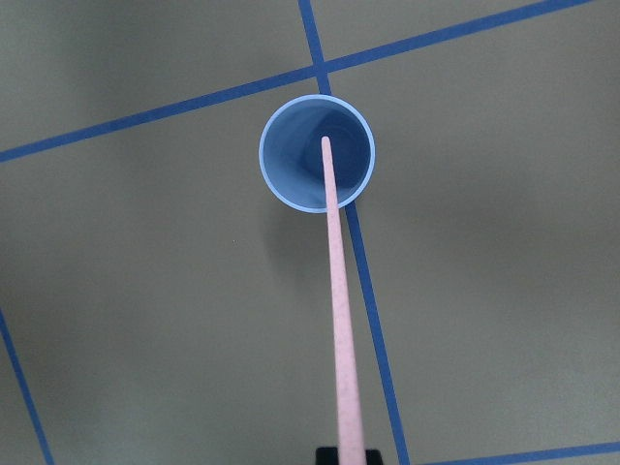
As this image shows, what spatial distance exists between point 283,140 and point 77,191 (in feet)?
0.784

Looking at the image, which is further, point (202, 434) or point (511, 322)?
point (202, 434)

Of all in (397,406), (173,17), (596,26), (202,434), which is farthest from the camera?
(202,434)

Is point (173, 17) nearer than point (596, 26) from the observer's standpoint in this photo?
No

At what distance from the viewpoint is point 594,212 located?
38.4 cm

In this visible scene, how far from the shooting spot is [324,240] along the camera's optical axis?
424mm

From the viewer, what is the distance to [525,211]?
0.393 metres

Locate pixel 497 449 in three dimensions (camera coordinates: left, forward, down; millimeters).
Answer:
(-182, 437, 214)

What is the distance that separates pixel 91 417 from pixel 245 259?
26.4 cm

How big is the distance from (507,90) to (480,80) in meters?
0.023

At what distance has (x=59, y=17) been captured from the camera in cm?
42.1

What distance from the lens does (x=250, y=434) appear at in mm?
475

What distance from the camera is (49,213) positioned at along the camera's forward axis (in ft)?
1.512

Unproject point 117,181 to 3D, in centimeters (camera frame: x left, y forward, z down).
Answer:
(19.1, 44.3, -4.9)

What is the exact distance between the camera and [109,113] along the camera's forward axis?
0.432m

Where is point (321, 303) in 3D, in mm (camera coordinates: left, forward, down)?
(-10, 436, 71)

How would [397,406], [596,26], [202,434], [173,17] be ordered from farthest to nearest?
[202,434]
[397,406]
[173,17]
[596,26]

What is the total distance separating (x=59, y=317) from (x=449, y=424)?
421 millimetres

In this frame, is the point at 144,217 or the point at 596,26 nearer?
the point at 596,26

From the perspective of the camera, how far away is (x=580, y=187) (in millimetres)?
382

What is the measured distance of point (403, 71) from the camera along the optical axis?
38.6cm

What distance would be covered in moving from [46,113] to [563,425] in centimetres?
58.4

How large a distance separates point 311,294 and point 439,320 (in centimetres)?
12.3
